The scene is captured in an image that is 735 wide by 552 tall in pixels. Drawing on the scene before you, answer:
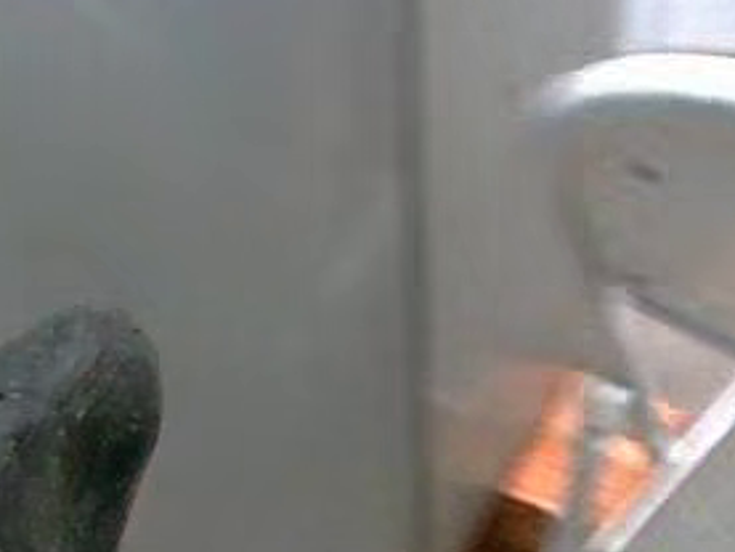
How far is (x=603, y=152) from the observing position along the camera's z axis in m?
0.345

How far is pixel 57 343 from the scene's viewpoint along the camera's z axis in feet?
0.295

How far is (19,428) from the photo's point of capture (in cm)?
7.4

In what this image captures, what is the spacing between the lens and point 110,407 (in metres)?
0.089

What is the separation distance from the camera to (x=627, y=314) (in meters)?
0.452

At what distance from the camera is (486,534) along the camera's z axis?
2.963ft
